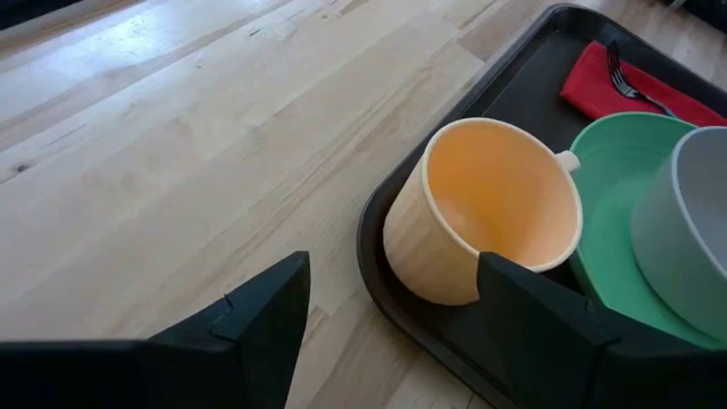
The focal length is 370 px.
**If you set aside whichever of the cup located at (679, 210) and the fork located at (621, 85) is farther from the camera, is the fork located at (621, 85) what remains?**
no

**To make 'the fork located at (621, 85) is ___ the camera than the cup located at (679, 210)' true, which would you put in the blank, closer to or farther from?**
farther from

